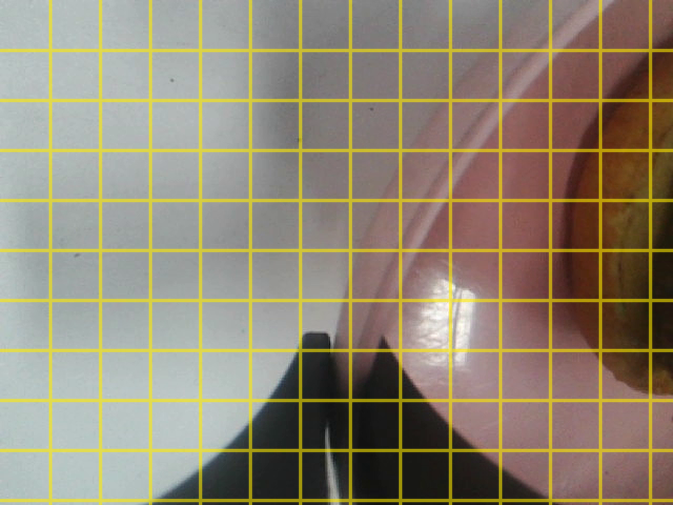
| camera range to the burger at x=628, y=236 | 119 millimeters |
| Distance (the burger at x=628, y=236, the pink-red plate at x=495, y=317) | 35 millimeters |
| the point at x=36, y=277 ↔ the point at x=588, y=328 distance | 141 millimeters |
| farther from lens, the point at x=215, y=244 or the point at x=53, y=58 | the point at x=215, y=244 |
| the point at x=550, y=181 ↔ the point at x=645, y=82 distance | 30 millimeters |
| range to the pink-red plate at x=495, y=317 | 129 millimeters |
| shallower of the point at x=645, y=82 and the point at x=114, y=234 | the point at x=645, y=82 |
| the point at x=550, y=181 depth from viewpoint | 122 millimeters |
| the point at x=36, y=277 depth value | 138 millimeters |
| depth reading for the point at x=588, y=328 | 131 millimeters |
